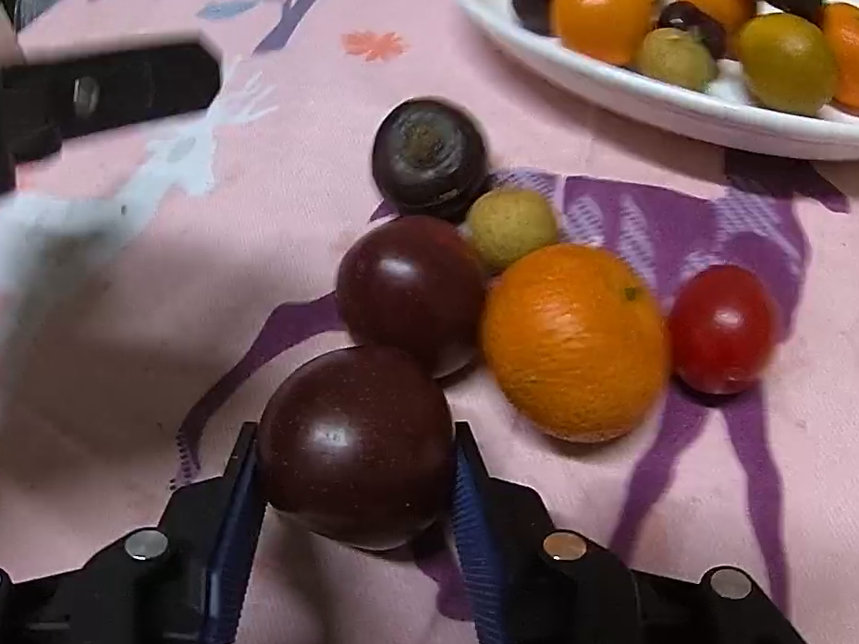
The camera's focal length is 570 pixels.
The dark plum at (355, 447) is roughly 3.8 centimeters across.
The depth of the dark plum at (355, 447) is 10.1 centimeters.
